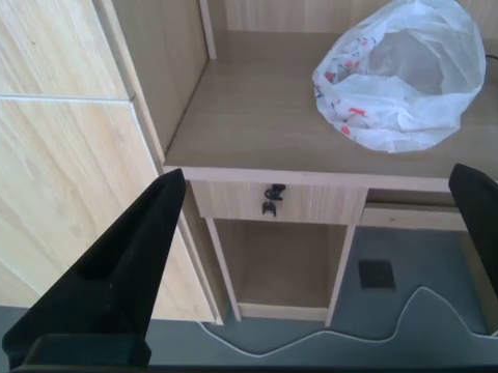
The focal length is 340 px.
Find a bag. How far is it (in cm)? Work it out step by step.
Pixel: (431, 77)
Opposite edges: (334, 125), (477, 30)
Apparent size = √((477 − 334)² + (125 − 30)²) = 172 px
Actual size ≈ 28.3 cm
Depth = focal length × actual size / apparent size = 340 × 28.3 / 172 = 55.9 cm
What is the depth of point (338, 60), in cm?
59.0
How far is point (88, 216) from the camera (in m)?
0.60
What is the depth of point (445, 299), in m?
1.06
